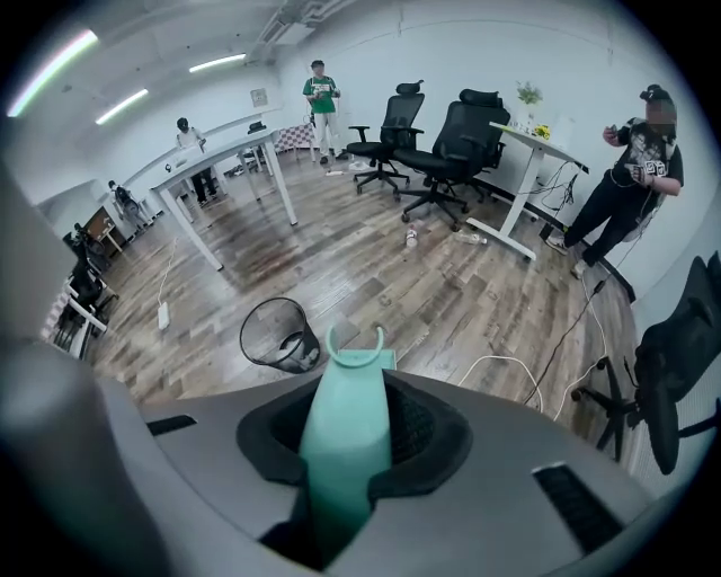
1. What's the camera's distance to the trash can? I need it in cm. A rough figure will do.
Depth: 63 cm.
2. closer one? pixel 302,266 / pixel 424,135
Pixel 302,266.
